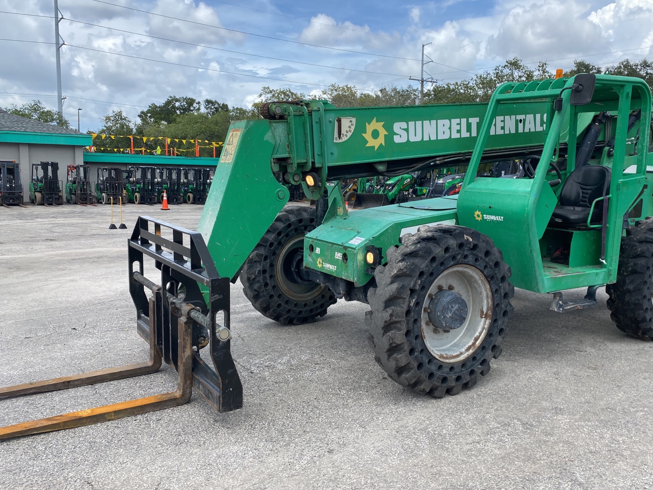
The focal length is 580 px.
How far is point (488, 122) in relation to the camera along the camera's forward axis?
5428 millimetres

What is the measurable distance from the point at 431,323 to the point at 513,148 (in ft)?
7.77

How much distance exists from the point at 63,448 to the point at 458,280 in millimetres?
3091

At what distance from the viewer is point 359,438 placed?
384cm

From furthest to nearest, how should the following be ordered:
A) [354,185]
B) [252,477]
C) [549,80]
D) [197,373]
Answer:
[354,185]
[549,80]
[197,373]
[252,477]

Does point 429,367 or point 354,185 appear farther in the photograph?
point 354,185

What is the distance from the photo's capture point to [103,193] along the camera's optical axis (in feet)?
105

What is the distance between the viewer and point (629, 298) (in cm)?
559

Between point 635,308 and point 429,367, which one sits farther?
point 635,308

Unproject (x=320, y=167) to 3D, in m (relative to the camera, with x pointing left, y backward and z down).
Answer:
(0.05, -5.18, -0.69)

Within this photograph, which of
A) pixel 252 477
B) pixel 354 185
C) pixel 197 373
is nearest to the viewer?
pixel 252 477

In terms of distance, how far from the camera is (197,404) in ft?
14.2

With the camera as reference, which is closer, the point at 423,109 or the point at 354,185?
the point at 423,109

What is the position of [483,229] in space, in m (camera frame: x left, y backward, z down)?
(-1.37, -5.09, -0.14)

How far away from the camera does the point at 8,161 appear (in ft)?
107

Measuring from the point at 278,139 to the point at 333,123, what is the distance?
53 centimetres

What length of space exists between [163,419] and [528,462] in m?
2.42

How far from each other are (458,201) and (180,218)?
18.9 metres

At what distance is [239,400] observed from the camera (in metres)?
3.88

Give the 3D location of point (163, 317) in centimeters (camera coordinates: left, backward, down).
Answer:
(130, -466, 58)

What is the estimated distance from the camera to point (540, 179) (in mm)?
4783

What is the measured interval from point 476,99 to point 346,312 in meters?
34.2

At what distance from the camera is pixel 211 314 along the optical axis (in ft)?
12.4
